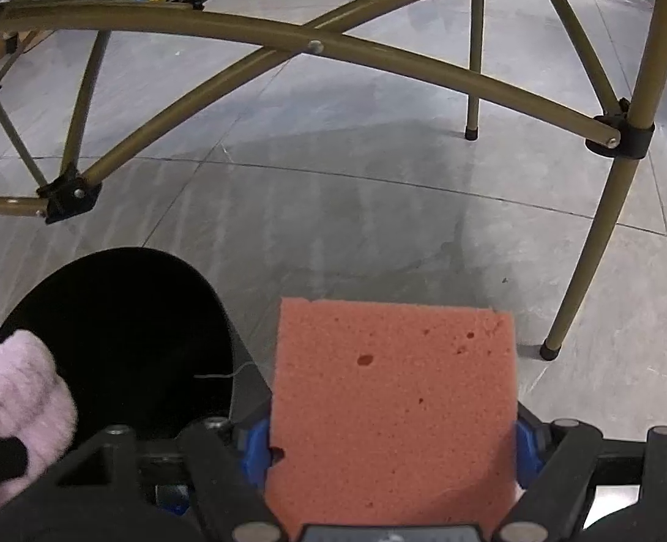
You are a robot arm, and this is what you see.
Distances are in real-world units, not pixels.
how far apart the spot at x=322, y=504 and the spot at x=650, y=397 Answer: 50 cm
distance from camera to the spot at x=322, y=504? Answer: 10 cm
Measure the straight-line distance from the spot at x=340, y=276 to the spot at x=414, y=179. Answer: 21 cm
Q: distance between the spot at x=28, y=419 and the spot at x=666, y=182? Answer: 88 cm
Give me the range from the camera to the spot at x=453, y=476. Answer: 10 cm
Is the separation between the spot at x=666, y=182 and the camera under 150 cm? Answer: yes
